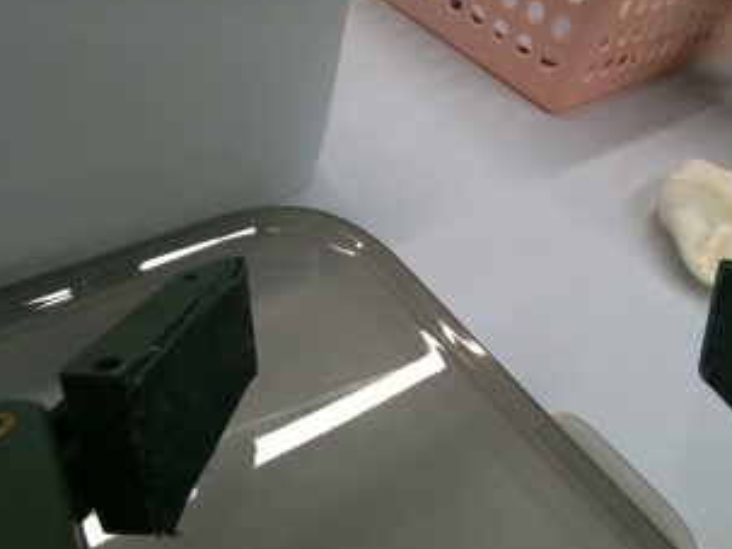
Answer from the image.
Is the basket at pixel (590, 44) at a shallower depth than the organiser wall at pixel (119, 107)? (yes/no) No
